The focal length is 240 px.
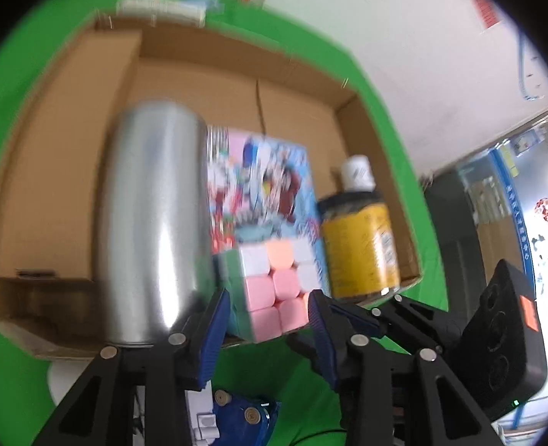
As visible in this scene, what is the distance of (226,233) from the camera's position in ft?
0.62

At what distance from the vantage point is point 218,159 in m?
0.20

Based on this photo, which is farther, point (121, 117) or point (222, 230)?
point (222, 230)

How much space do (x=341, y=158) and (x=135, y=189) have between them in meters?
0.33

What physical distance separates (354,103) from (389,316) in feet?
1.20

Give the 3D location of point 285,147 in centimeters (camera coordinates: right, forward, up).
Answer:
(1.3, 25.4, 8.4)

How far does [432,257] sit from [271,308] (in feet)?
1.72

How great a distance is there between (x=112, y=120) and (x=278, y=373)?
0.929 ft

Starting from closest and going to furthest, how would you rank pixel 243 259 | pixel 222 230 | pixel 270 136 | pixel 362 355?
pixel 362 355 → pixel 243 259 → pixel 222 230 → pixel 270 136

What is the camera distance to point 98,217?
113 mm

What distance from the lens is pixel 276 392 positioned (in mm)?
206

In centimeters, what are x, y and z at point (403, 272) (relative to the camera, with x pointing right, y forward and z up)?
(18.2, 29.0, -6.8)

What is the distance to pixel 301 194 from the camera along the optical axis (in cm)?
24.5

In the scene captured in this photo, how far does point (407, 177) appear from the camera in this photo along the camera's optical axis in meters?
0.54

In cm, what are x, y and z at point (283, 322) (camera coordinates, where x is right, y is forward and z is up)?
(0.6, 13.1, -5.9)

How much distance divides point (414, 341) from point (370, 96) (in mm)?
728

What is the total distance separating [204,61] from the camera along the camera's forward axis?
0.26m

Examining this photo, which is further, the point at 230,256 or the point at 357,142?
the point at 357,142

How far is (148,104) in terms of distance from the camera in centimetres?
13.4

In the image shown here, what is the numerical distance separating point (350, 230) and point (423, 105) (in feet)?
4.39

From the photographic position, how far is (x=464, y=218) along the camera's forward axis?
1596mm

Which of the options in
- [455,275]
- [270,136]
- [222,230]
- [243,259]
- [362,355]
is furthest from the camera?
[455,275]
